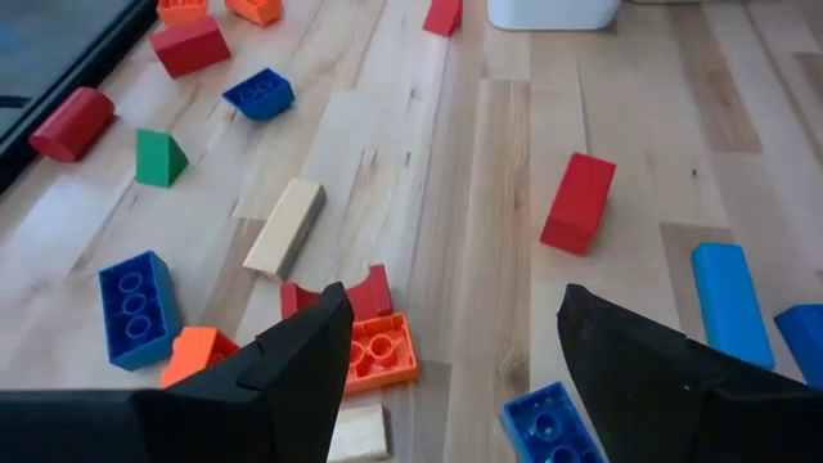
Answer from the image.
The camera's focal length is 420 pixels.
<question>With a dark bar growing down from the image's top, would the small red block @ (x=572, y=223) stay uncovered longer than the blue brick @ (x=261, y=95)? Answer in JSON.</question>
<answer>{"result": "yes"}</answer>
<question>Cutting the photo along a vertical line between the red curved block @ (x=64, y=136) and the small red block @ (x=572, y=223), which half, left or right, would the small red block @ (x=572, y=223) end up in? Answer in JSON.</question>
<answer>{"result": "right"}</answer>
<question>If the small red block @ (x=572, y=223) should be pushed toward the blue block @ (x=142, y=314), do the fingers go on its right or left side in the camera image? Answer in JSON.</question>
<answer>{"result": "right"}</answer>
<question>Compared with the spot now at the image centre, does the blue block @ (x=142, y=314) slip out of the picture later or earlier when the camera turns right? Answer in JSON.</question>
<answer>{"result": "earlier"}</answer>
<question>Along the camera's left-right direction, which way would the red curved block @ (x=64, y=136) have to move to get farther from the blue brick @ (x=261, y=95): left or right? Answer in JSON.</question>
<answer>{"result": "left"}</answer>
